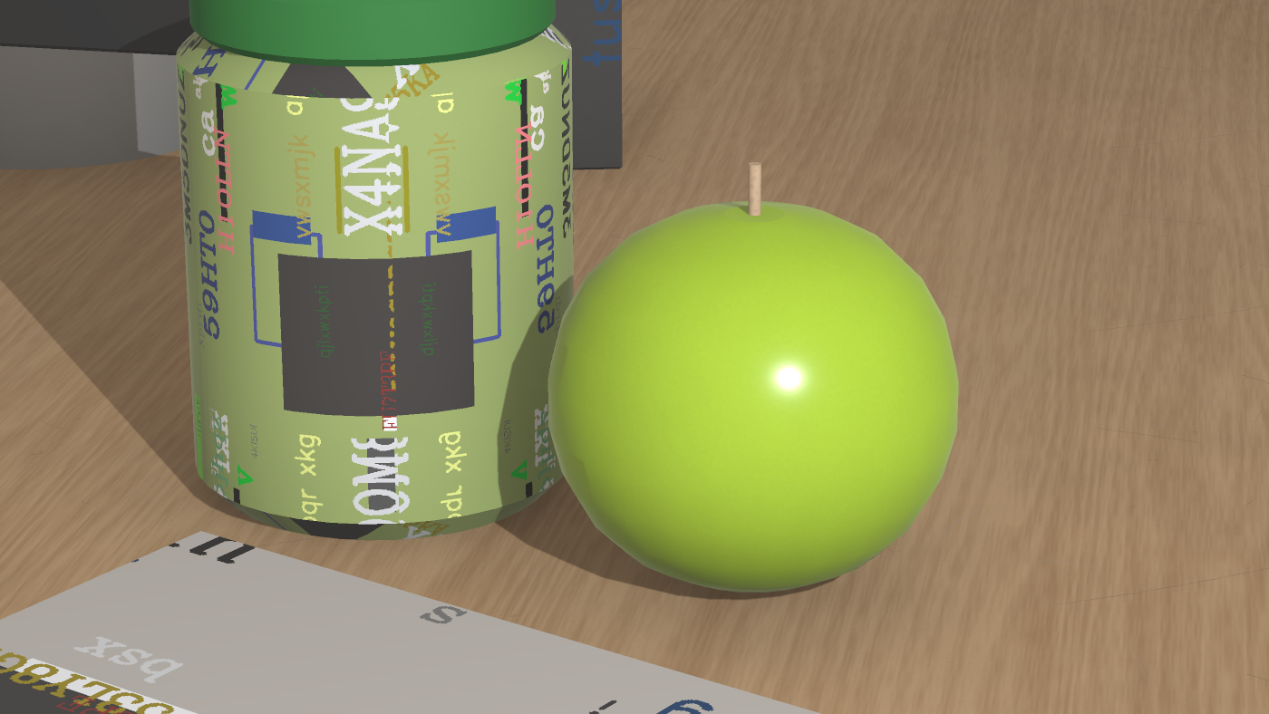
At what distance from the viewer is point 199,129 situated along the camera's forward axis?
67.5cm

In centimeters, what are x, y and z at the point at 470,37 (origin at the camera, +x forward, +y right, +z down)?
(66.0, -3.3, -6.4)

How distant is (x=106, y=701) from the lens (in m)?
0.52

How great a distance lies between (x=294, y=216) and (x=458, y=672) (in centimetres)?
15.8

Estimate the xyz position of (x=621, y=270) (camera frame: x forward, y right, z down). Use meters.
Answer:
(0.644, -0.003, -0.017)

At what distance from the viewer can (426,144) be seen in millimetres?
659

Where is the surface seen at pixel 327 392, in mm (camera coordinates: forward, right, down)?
(675, -62, 7)

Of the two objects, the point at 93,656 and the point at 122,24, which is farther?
the point at 122,24

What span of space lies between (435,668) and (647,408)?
0.11 meters

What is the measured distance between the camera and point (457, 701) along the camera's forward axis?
0.52 metres

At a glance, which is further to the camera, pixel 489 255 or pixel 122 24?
pixel 122 24

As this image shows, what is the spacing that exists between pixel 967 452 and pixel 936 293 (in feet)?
0.38

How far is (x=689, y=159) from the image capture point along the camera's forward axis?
3.185 ft

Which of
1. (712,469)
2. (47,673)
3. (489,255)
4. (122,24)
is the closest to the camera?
(47,673)

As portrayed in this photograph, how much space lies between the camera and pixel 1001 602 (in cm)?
65.9

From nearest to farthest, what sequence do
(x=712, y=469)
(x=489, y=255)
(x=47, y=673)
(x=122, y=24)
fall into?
(x=47, y=673), (x=712, y=469), (x=489, y=255), (x=122, y=24)

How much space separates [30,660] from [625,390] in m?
0.14

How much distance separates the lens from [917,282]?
0.65 m

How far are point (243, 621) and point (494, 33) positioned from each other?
0.525 ft

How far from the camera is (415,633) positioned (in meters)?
0.55

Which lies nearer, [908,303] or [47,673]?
[47,673]

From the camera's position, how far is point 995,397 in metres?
0.77

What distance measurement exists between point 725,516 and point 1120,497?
0.396ft
